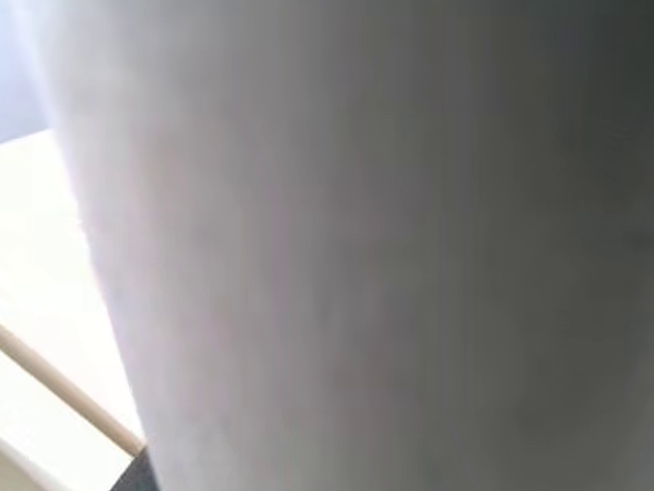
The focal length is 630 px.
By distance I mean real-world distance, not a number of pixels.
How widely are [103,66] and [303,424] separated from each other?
3.3 centimetres

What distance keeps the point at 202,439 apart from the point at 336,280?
22mm

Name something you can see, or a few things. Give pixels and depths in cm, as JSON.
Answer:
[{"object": "leg", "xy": [451, 273], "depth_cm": 4.6}]

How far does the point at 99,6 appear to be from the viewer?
4.8 centimetres

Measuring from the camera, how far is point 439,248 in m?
0.046

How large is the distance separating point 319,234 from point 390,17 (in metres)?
0.016

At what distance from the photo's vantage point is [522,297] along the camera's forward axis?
47 mm

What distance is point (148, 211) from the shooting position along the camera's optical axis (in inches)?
2.05

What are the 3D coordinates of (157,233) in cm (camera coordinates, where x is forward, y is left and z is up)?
(5.2, 1.4, 0.1)

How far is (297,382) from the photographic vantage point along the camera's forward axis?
0.168ft

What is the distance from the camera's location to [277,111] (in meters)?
0.045

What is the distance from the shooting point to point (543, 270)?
0.151ft

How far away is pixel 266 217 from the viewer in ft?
0.156

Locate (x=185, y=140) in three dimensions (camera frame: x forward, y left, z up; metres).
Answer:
(0.048, 0.011, 0.008)
